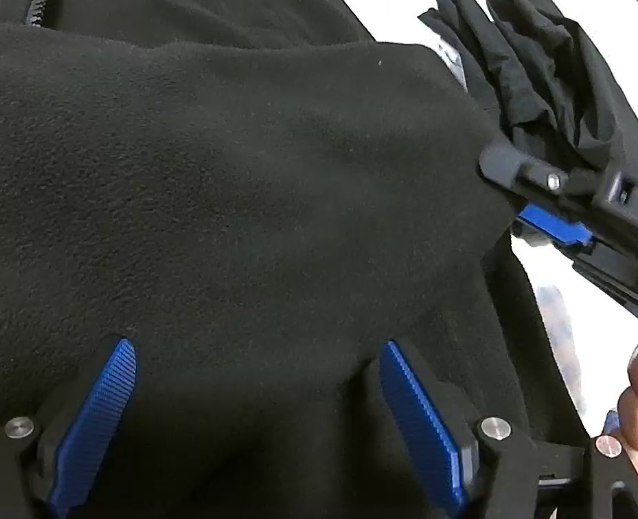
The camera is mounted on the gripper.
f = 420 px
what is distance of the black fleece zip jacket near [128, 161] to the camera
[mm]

I'd estimate 121mm.

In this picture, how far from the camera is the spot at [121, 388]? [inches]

I'd say 3.8in.

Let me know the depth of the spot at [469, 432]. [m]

Its depth is about 0.079m.

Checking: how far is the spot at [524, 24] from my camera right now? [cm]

Depth: 33.3cm.

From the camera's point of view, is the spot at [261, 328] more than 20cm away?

no

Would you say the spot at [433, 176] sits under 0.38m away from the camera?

yes

